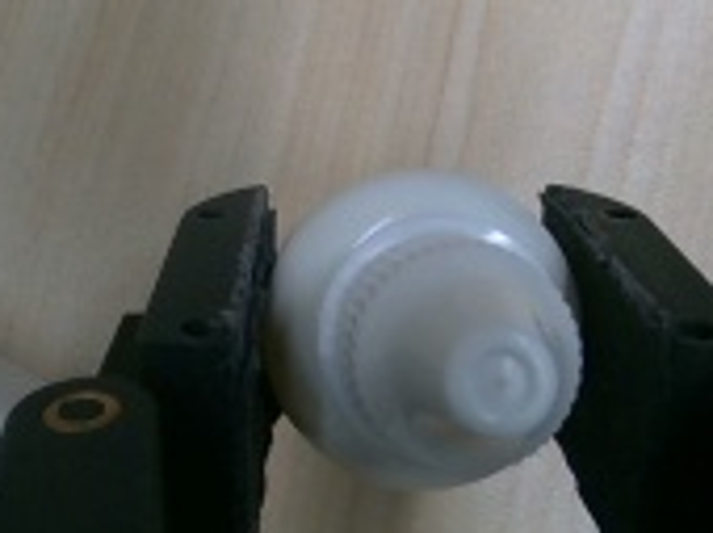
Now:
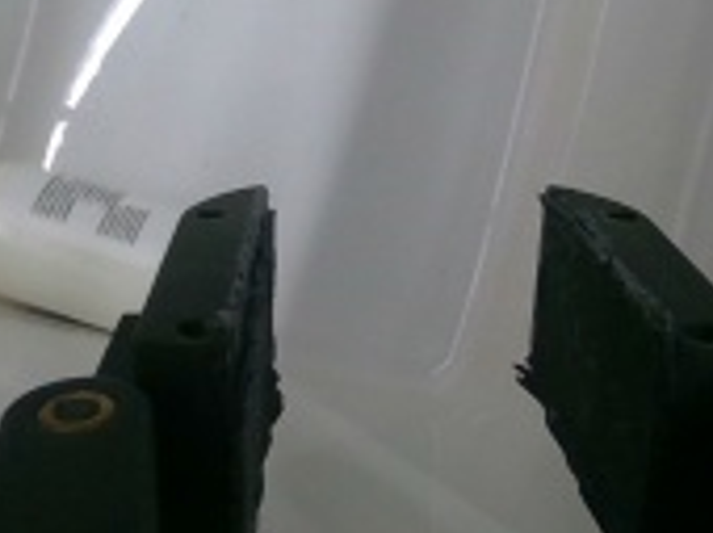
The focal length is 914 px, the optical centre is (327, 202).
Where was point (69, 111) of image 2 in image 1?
out of view
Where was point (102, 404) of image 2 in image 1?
on the gripper
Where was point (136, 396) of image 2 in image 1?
on the gripper
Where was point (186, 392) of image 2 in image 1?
on the gripper
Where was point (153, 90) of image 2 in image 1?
out of view
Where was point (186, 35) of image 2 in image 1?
out of view
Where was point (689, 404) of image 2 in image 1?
on the gripper
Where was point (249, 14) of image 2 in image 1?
out of view
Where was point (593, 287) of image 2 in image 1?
on the gripper
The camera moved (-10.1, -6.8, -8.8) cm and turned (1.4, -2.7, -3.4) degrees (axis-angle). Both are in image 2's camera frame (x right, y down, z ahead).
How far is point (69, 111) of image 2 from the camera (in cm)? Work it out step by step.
Match in image 1: out of view, so can't triangulate
Estimated depth ≈ 23.4 cm
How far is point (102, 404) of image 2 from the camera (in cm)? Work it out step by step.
Match in image 1: it moves with the camera, so can't triangulate
Estimated depth ≈ 7.3 cm
